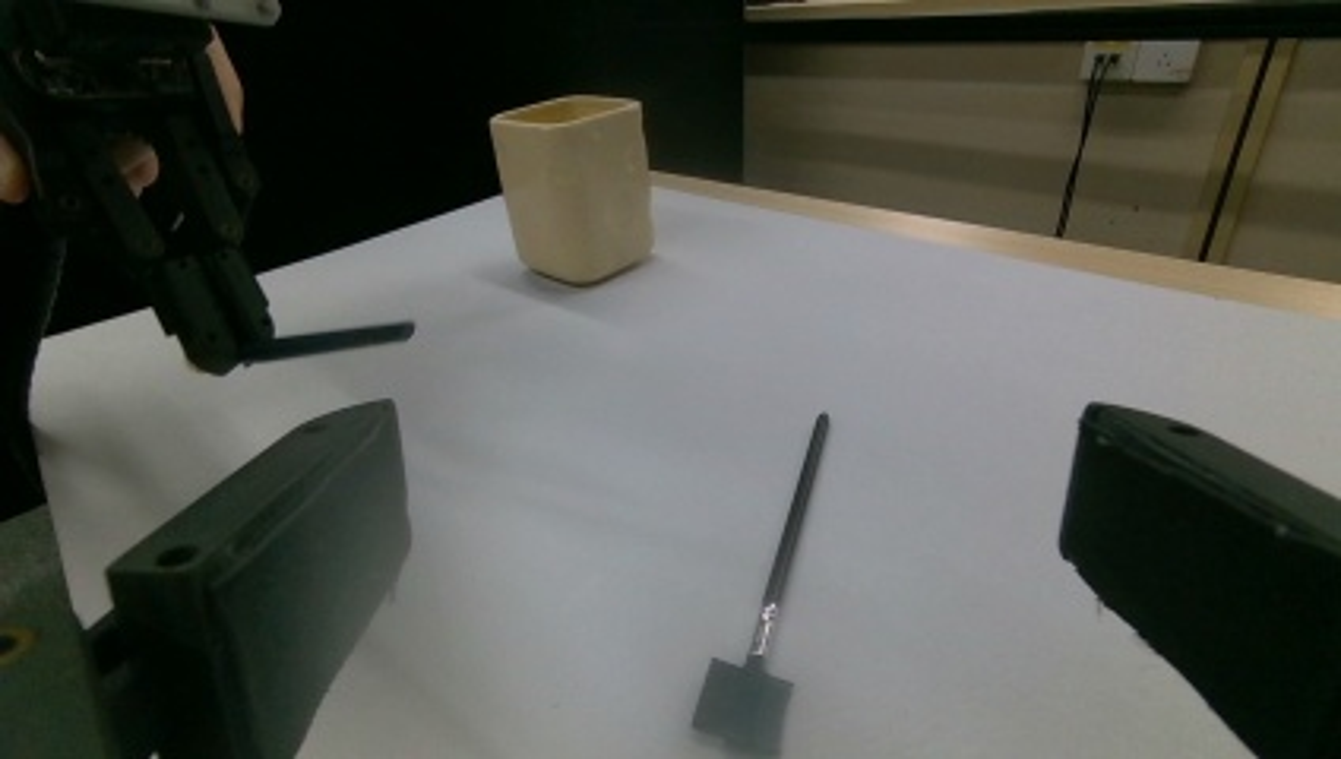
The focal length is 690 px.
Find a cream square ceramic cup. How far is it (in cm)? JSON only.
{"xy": [570, 147], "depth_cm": 42.3}
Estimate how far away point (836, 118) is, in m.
1.591
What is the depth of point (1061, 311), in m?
0.380
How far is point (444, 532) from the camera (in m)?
0.278
